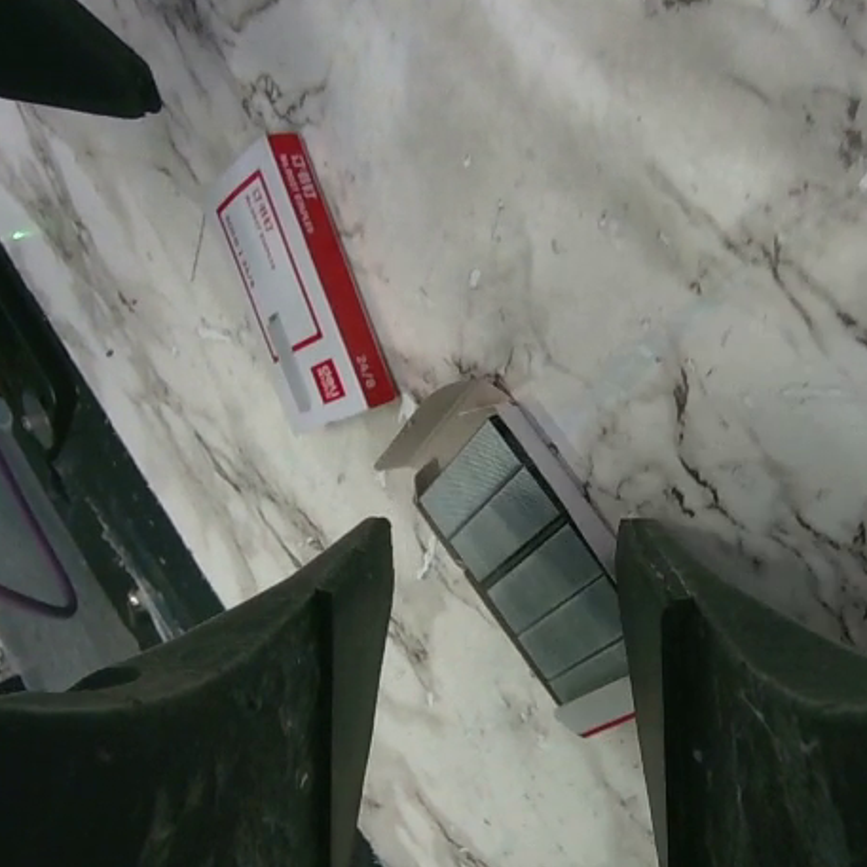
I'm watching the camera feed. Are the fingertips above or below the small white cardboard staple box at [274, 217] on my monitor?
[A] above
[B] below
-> B
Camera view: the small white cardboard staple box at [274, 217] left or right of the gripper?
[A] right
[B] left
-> B
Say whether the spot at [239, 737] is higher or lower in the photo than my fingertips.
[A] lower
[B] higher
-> A
